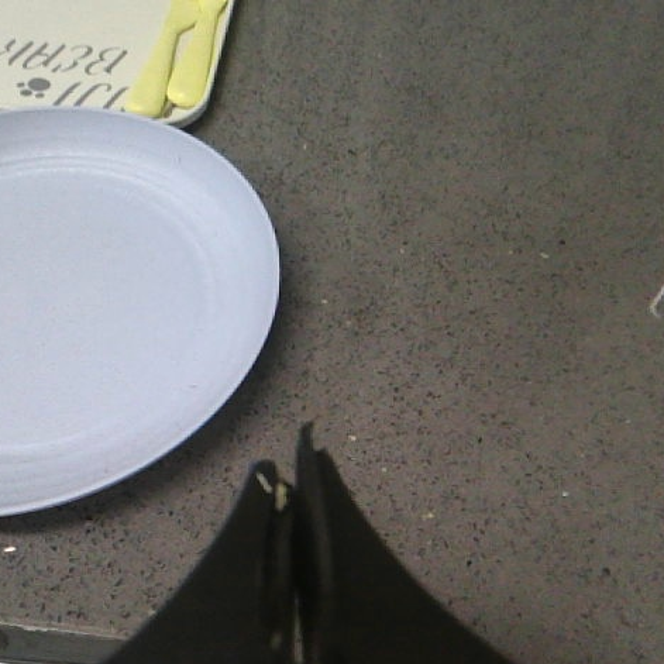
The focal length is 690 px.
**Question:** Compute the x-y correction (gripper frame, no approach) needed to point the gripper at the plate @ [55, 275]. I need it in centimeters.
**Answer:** left by 11.6, down by 2.9

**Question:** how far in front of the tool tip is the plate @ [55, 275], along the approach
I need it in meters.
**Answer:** 0.233

